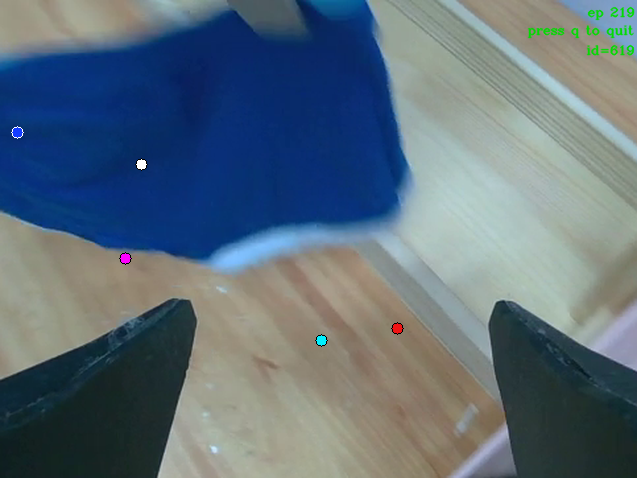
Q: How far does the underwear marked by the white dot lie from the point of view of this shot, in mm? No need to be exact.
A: Roughly 263 millimetres.
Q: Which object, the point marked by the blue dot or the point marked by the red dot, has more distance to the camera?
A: The point marked by the red dot.
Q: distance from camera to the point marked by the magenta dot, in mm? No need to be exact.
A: Roughly 493 millimetres.
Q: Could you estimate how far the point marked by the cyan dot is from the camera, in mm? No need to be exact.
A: Roughly 452 millimetres.
